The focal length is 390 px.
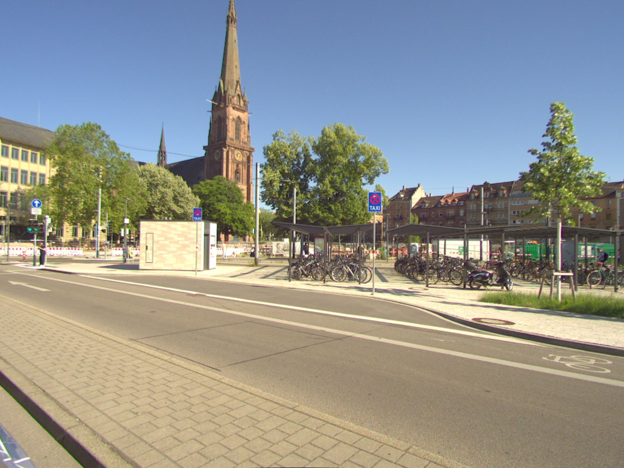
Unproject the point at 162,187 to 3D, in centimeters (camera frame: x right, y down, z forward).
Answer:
(-2799, -845, 7165)

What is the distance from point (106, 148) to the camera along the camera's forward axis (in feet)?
211

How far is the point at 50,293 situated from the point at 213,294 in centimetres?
480

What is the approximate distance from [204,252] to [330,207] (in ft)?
122

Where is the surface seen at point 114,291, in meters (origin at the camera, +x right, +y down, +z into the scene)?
(-6.56, 1.85, 12.69)

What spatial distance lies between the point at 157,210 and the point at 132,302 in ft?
211

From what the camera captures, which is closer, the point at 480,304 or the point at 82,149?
the point at 480,304

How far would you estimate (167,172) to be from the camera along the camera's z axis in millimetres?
73177

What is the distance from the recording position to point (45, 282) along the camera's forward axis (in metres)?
15.7

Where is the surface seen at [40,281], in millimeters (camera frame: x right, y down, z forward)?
(-11469, 1944, 16041)

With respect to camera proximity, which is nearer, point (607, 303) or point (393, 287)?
point (607, 303)

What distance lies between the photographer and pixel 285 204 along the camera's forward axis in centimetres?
6579

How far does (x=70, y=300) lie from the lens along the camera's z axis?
1005cm

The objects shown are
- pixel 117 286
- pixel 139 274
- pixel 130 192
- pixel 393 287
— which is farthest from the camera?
pixel 130 192

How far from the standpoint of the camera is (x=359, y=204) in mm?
58434

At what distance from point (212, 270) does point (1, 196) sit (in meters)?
70.9

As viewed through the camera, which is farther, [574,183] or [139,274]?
[139,274]

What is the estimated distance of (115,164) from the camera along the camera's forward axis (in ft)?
204

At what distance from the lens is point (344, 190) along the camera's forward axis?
57.8 m

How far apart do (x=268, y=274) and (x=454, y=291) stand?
34.2 feet

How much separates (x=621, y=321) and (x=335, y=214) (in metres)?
49.1

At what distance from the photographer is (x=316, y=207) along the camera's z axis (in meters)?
60.3

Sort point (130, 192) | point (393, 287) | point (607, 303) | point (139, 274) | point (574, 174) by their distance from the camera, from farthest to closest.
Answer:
point (130, 192) > point (139, 274) > point (393, 287) > point (574, 174) > point (607, 303)
